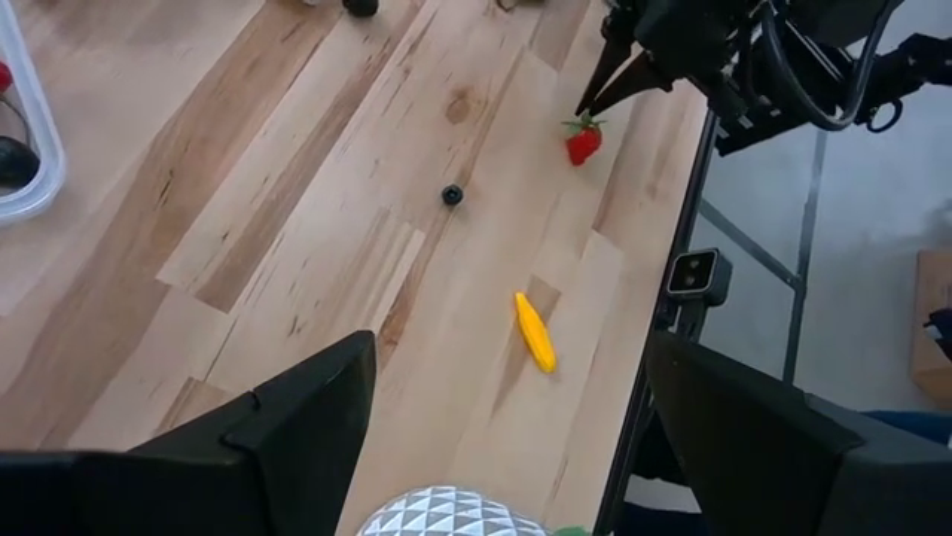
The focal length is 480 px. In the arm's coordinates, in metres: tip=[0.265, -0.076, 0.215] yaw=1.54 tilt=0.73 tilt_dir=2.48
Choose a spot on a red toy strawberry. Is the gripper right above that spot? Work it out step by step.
Red toy strawberry: at (583, 142)
Going straight down, the gripper lands at: (325, 372)
Offset right in the image ≈ 0.209 m
Offset up in the image ≈ 0.205 m
Image right, in the arm's axes = (cos(yaw), sin(yaw)) = (cos(1.54), sin(1.54)) = (0.031, 1.000)
Image up, in the arm's axes = (-sin(yaw), cos(yaw)) = (-1.000, 0.031)
Move = offset right × image right + offset up × image up = 0.209 × (0.031, 1.000) + 0.205 × (-1.000, 0.031) = (-0.199, 0.215) m
Goal = tip + move = (0.265, -0.076) + (-0.199, 0.215) = (0.066, 0.139) m
Distance to move = √((-0.199)² + 0.215²) = 0.293 m
Lined up (within 0.02 m)? 0.293 ≥ 0.02, so no
